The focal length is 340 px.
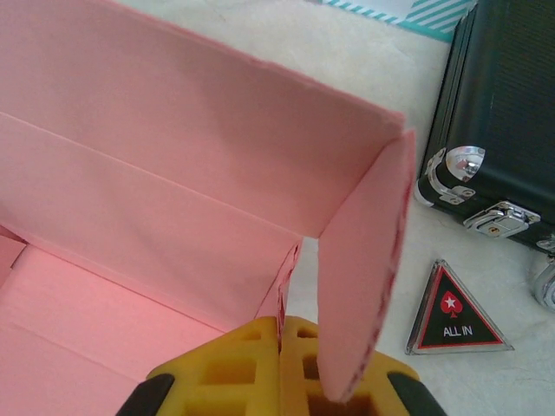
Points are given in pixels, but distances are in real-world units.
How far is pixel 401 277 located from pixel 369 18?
252 mm

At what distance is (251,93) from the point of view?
0.214 feet

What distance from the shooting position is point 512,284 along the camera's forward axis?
241mm

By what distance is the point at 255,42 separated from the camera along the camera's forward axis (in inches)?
11.78

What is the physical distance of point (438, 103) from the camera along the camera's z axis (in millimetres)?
278

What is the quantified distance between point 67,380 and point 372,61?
0.33m

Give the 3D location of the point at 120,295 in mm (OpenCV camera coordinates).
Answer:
(-90, 51, 200)

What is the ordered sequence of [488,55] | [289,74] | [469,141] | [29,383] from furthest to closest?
1. [488,55]
2. [469,141]
3. [29,383]
4. [289,74]

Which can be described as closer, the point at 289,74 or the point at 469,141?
the point at 289,74

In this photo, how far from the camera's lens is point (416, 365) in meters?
0.21

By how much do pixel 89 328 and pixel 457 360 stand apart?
0.737ft

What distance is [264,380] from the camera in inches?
2.42

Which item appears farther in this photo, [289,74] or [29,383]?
[29,383]

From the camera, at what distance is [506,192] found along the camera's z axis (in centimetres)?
20.2

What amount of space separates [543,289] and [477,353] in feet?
0.21

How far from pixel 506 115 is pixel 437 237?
91 millimetres

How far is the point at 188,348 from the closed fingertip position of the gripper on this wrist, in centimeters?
12.0

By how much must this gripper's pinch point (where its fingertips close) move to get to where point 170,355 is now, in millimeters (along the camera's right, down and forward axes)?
(-59, 48, 98)

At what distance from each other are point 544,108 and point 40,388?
0.34m

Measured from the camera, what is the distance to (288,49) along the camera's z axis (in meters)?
0.30

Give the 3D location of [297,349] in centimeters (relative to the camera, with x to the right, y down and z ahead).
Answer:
(0.5, 3.0, 7.2)

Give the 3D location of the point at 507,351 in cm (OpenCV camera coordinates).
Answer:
(15.5, 9.4, 22.3)

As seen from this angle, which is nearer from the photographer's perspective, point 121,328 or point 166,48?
point 166,48

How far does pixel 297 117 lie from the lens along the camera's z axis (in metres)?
0.07

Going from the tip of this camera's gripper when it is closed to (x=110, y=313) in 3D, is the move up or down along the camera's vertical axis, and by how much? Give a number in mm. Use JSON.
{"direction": "down", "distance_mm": 25}

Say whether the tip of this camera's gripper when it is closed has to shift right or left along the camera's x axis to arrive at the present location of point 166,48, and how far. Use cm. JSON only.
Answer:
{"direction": "left", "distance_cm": 2.2}

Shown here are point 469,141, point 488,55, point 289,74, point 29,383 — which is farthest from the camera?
point 488,55
